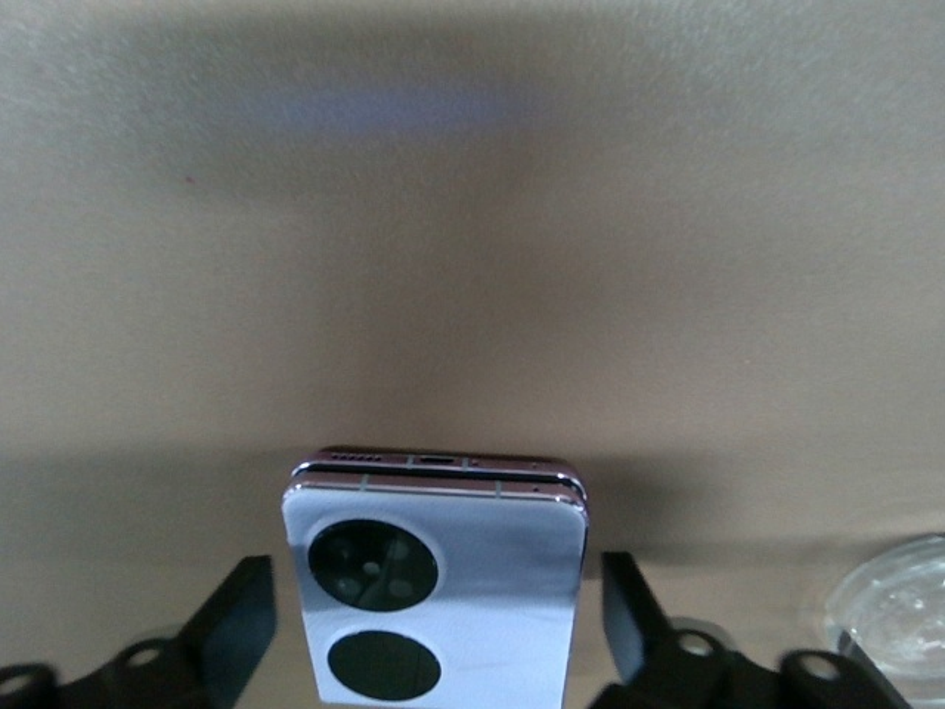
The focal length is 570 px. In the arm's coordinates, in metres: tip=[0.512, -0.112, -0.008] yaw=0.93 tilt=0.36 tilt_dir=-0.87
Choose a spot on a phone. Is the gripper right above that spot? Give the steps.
Phone: pixel (431, 593)
Where the gripper would land: (438, 564)
Gap right in the image ≈ 0.001 m
Gap up in the image ≈ 0.006 m, ignoring height (the point only appears below the landing spot because of the viewpoint)
Image right, in the arm's axes = (cos(yaw), sin(yaw)) = (cos(0.93), sin(0.93)) = (0.598, 0.802)
Image up, in the arm's axes = (-sin(yaw), cos(yaw)) = (-0.802, 0.598)
Move = gap right · image right + gap up · image up = 0.001 · (0.598, 0.802) + 0.006 · (-0.802, 0.598) = (-0.004, 0.004) m
Target = tip + move = (0.512, -0.112) + (-0.004, 0.004) = (0.508, -0.108) m
Length of the move = √((-0.004)² + 0.004²) = 0.006 m
Lined up (within 0.02 m)? 0.006 < 0.02, so yes
